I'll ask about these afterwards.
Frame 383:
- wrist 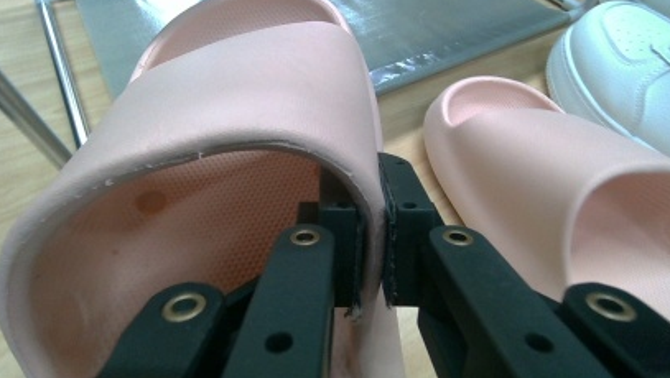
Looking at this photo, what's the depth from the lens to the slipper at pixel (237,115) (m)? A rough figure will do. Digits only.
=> 0.08
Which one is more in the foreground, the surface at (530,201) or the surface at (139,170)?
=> surface at (139,170)
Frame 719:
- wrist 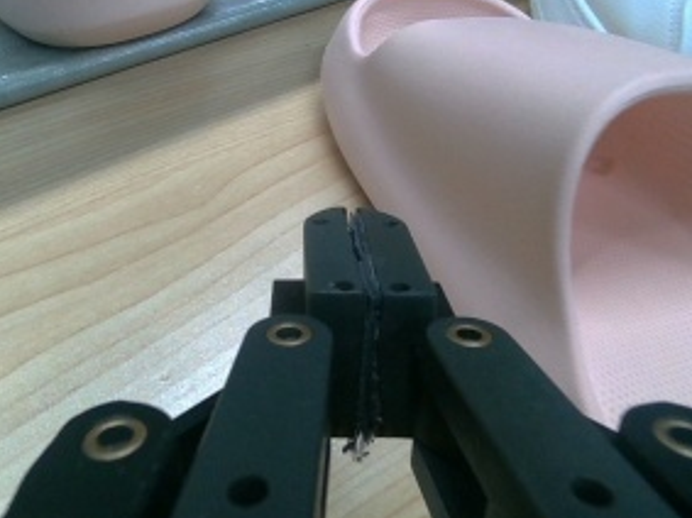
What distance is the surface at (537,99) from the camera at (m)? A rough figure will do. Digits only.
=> 0.13
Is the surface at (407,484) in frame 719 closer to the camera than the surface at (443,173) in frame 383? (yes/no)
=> yes
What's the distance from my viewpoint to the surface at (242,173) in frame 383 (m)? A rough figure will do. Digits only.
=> 0.15
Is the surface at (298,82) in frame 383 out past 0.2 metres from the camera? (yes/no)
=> no
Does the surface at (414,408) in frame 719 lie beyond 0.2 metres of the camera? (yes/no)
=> no
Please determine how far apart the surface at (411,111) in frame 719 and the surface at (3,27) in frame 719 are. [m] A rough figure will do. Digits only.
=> 0.17
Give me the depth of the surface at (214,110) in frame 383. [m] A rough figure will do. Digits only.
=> 0.09
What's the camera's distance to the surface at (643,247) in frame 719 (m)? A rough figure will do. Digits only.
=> 0.18
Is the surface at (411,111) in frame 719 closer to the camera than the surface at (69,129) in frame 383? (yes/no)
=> yes
